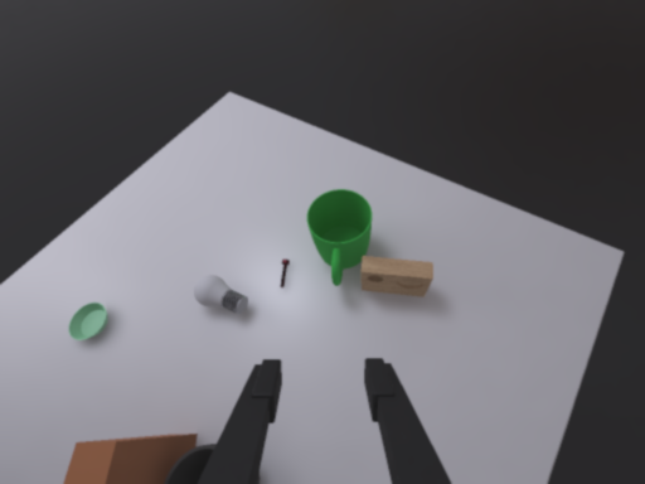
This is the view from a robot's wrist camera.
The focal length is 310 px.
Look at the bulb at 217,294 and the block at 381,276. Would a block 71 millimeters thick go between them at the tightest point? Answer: yes
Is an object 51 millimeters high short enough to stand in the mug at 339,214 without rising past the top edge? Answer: yes
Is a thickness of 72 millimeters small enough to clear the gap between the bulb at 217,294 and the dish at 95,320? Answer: yes
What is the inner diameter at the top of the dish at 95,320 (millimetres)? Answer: 51
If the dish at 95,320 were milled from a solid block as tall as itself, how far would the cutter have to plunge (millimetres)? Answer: 12
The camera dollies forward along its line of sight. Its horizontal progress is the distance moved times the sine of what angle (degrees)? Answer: 30
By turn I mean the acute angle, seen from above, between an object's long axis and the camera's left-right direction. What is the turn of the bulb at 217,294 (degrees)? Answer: 25
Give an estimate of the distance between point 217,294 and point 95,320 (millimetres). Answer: 198
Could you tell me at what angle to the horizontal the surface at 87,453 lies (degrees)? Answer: 0
